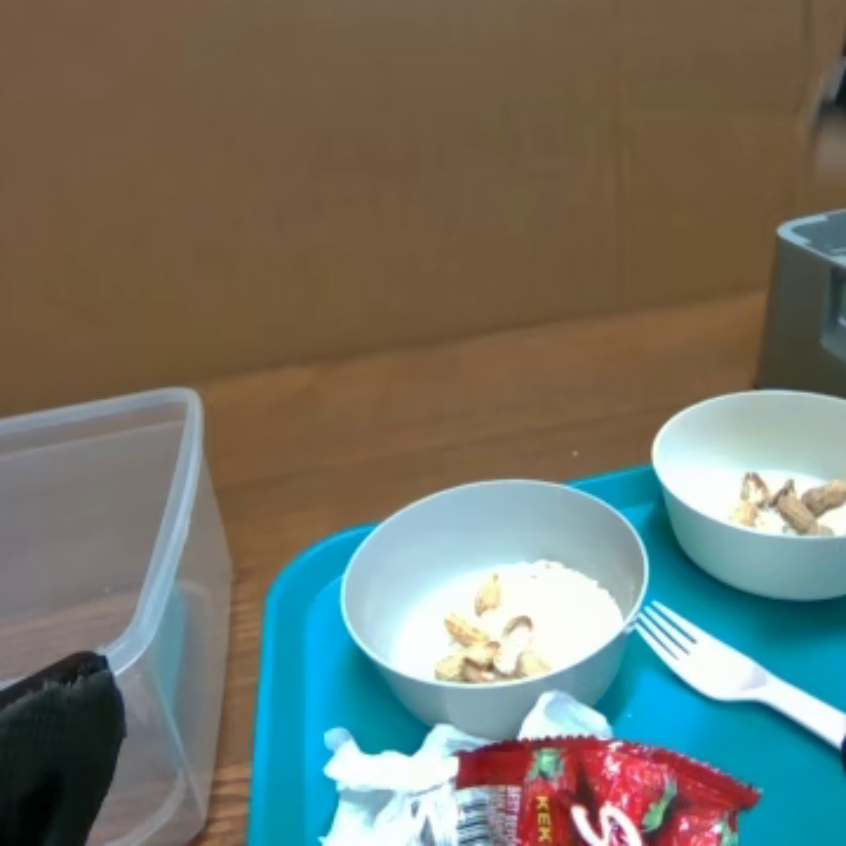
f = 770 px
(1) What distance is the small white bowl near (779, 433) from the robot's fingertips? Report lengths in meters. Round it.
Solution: 0.34 meters
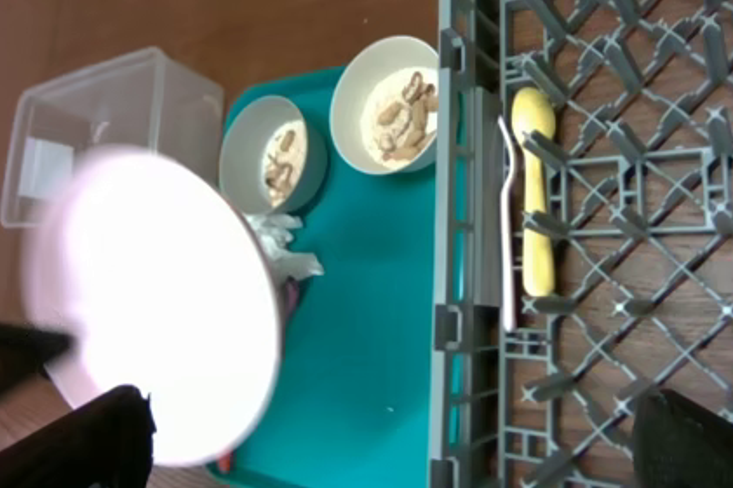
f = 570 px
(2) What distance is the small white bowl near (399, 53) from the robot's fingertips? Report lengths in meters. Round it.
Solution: 0.44 meters
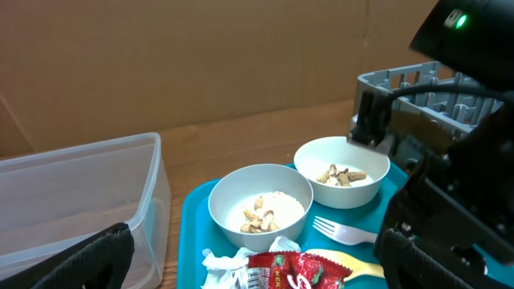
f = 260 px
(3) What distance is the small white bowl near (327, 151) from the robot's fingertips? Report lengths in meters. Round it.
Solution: 0.32 meters
